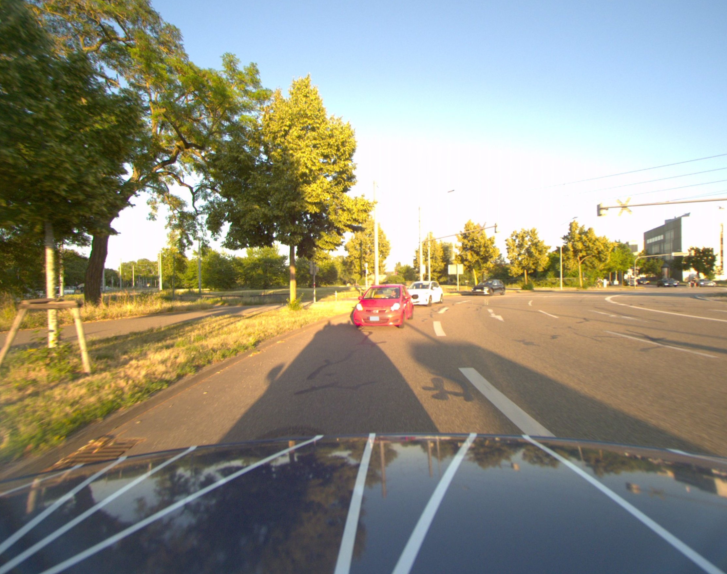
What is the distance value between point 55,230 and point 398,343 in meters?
7.28

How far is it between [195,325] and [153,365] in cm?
595

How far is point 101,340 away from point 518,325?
1323 centimetres

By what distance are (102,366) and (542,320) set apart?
43.2 ft

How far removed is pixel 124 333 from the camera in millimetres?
10303

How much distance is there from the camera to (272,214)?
12.0 meters

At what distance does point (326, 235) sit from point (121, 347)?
9.87 meters

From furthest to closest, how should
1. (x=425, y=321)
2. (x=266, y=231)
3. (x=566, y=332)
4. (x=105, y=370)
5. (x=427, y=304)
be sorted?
(x=427, y=304) > (x=266, y=231) > (x=425, y=321) > (x=566, y=332) > (x=105, y=370)

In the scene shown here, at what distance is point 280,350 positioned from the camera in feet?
25.2

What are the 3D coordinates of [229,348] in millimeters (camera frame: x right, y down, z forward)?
(-3190, 1484, 7278)

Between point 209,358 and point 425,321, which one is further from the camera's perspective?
point 425,321

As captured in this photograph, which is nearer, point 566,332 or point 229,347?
point 229,347

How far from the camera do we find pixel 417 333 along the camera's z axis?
31.7 ft

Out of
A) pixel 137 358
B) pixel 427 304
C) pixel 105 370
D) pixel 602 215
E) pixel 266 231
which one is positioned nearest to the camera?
pixel 105 370

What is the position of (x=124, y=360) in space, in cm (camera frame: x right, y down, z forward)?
(-503, 154, 649)

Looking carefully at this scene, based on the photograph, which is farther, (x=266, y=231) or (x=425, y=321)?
(x=266, y=231)

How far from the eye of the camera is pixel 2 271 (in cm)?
1875

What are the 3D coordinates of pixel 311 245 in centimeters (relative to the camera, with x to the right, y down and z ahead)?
(-285, -230, 1654)

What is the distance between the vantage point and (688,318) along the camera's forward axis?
1040 centimetres

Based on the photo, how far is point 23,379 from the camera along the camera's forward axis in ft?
15.7

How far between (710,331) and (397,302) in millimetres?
9057

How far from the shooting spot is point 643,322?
9.94 metres

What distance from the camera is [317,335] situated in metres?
9.67
